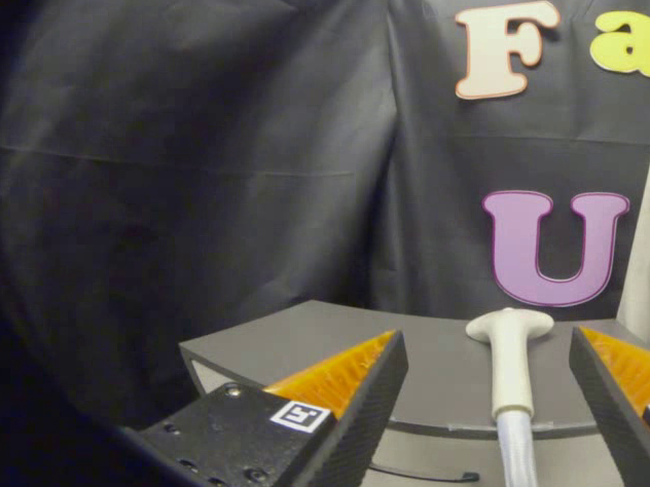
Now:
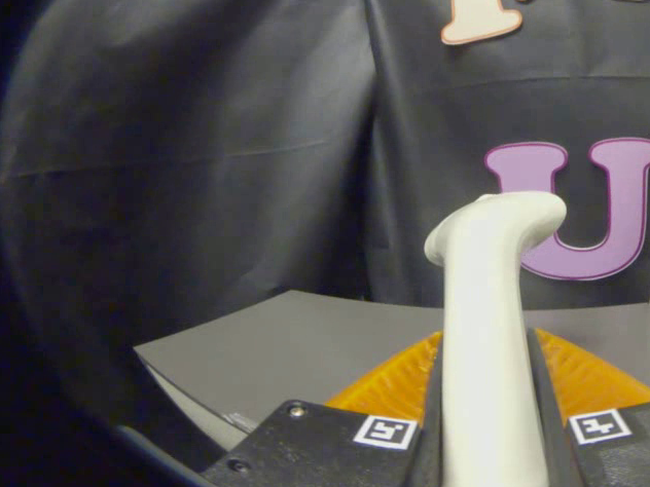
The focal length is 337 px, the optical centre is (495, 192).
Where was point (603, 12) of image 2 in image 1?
[595, 82]
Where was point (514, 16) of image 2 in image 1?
[520, 80]
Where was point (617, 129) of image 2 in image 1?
[595, 185]
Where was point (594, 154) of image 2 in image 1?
[575, 204]
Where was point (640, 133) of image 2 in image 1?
[614, 189]
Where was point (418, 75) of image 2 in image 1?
[430, 122]
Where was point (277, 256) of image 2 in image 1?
[298, 269]
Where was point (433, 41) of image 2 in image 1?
[447, 93]
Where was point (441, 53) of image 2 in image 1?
[453, 105]
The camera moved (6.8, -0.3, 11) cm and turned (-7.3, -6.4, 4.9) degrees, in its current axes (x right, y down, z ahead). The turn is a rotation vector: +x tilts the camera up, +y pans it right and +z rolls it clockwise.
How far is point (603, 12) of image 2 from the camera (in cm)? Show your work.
Same point in image 1: (595, 82)
Lens distortion: too large to triangulate
Depth by eye ≈ 55.0 cm
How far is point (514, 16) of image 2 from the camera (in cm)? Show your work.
Same point in image 1: (520, 80)
Lens distortion: too large to triangulate
Depth by eye ≈ 57.9 cm
